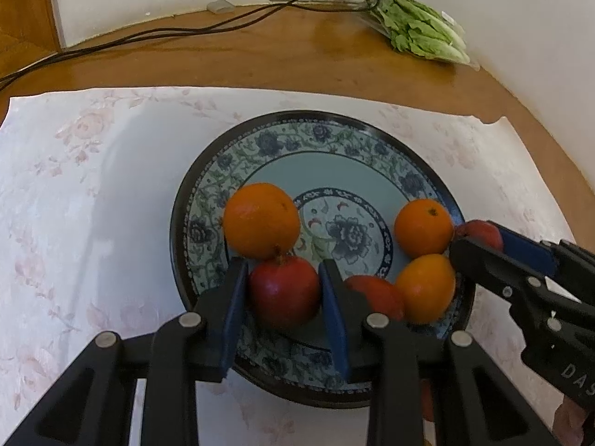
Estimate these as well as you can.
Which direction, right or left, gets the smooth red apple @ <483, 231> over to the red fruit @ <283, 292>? left
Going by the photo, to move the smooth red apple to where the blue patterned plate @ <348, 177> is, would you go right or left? left
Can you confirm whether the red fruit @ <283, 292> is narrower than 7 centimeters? yes
